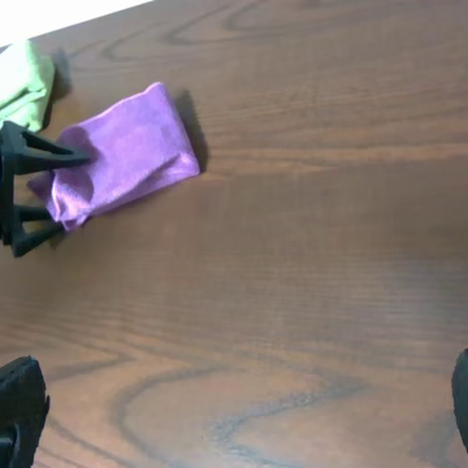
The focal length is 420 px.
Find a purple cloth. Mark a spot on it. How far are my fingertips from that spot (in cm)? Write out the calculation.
Where the fingertips would meet: at (238, 387), depth: about 9.5 cm
Purple cloth: at (131, 138), depth: about 42.8 cm
Ahead = object depth - fingertip depth = 42.8 - 9.5 = 33.3 cm
Right of the fingertips: about -10.9 cm
Down from the fingertips: about -13.0 cm
Straight-line distance = sqrt(ahead^2 + right^2 + down^2) = sqrt(33.3^2 + (-10.9)^2 + (-13.0)^2) = 37.4 cm
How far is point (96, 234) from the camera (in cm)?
45.1
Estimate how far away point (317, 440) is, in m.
0.28
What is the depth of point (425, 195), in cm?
32.9
